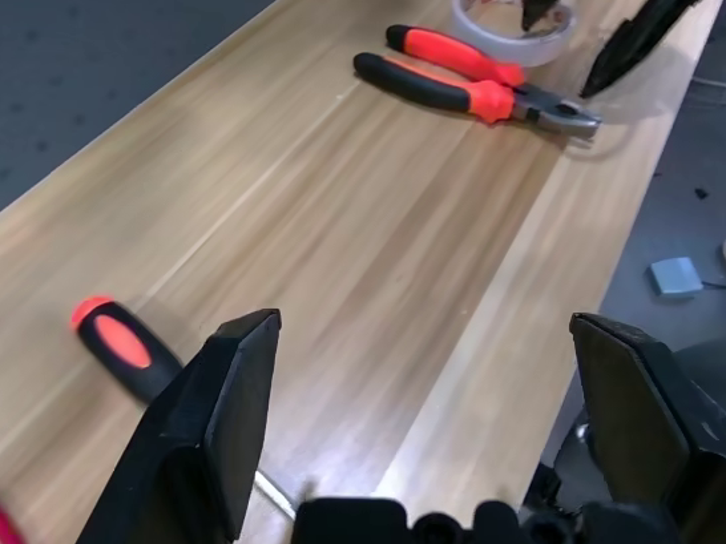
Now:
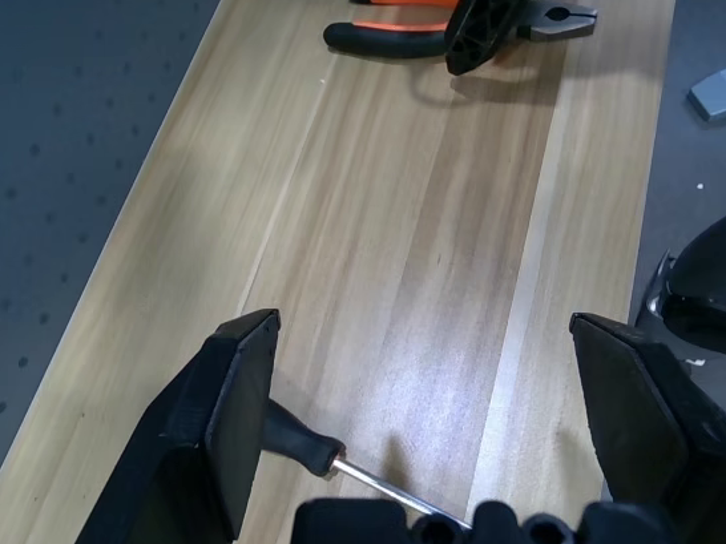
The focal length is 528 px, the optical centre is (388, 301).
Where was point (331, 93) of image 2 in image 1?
[343, 109]
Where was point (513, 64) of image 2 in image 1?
[515, 141]
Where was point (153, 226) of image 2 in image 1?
[120, 164]
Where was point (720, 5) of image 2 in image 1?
[687, 206]
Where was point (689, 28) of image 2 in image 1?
[659, 215]
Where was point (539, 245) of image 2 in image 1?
[499, 296]
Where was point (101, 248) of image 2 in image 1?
[57, 165]
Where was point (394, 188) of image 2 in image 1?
[375, 204]
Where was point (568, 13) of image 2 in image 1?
[576, 113]
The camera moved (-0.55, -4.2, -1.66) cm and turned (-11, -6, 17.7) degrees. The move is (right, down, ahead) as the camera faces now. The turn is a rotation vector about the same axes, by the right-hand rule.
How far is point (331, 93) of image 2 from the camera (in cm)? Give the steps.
Same point in image 1: (343, 109)
Lens distortion: small
Corrected for the turn = (343, 109) rotated by (11, 6, -17.7) degrees = (319, 5)
Disparity in y = 5 − 93 = -88 px
Pixels from centre = 5 − 301 = -296 px
Depth = (focal length × move down − pixels from centre × move ahead) ÷ disparity = (528 × (-4.2) − (-296) × (-1.66)) ÷ (-88) = (-2217.6 − 491.36) ÷ (-88) = -2708.96 ÷ (-88) = 30.8 cm
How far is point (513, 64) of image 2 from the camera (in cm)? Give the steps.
Same point in image 1: (515, 141)
Lens distortion: small
Corrected for the turn = (515, 141) rotated by (11, 6, -17.7) degrees = (510, -28)
Disparity in y = -28 − 64 = -92 px
Pixels from centre = -28 − 301 = -329 px
Depth = (focal length × move down − pixels from centre × move ahead) ÷ disparity = (528 × (-4.2) − (-329) × (-1.66)) ÷ (-92) = (-2217.6 − 546.14) ÷ (-92) = -2763.74 ÷ (-92) = 30.0 cm
